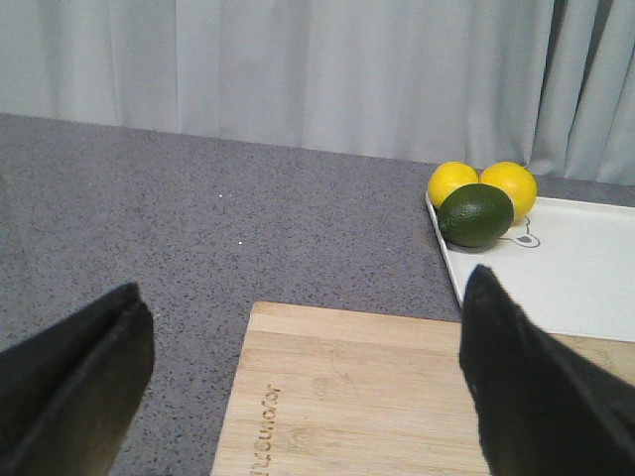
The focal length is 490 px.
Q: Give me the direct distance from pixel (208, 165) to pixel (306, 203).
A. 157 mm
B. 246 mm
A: A
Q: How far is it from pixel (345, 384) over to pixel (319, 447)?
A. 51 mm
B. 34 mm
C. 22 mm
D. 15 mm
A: A
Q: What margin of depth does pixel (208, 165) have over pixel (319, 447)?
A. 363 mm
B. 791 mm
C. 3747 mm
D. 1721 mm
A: A
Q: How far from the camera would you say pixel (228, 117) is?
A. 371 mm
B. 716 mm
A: B
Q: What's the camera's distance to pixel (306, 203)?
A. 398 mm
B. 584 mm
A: B
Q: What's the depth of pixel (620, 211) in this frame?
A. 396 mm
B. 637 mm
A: B
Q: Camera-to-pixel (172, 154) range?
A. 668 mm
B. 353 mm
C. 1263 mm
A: A
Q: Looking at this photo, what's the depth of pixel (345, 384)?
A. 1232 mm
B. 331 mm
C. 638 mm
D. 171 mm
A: B
